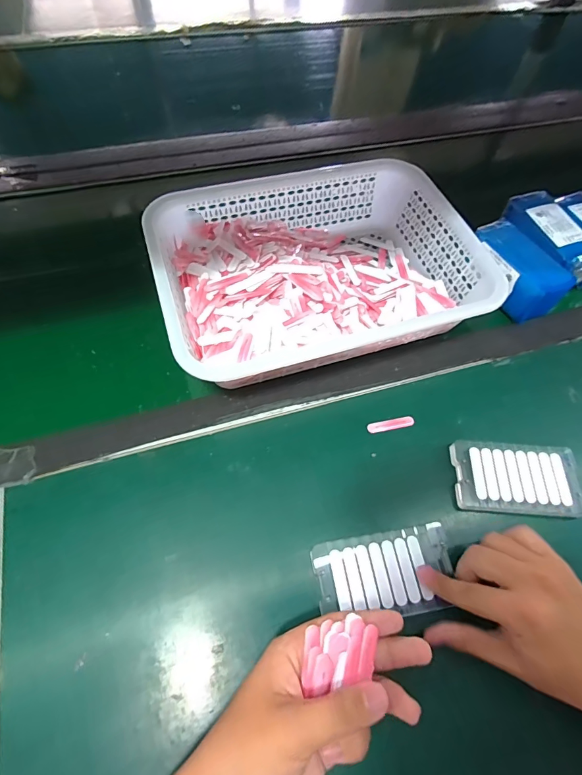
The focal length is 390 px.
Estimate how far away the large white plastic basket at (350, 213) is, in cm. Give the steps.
Edge pixels: (166, 332), (488, 251)
Real size ≈ 39.9 cm
Size in pixels = sqrt((488 - 166)^2 + (332 - 251)^2) = 332 px
Depth = focal length * real size / size in pixels = 390 * 39.9 / 332 = 46.9 cm
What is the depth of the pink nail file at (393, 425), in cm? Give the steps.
Edge pixels: (367, 430), (414, 420)
Real size ≈ 5.1 cm
Size in pixels = sqrt((414 - 367)^2 + (430 - 420)^2) = 48 px
Depth = focal length * real size / size in pixels = 390 * 5.1 / 48 = 41.4 cm
